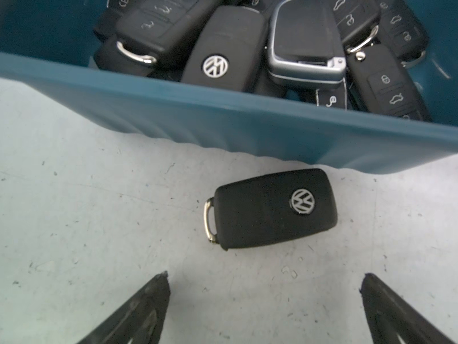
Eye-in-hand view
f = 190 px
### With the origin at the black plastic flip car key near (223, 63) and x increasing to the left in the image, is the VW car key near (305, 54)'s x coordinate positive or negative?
negative

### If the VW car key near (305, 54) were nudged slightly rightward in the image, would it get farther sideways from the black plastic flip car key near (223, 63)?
yes

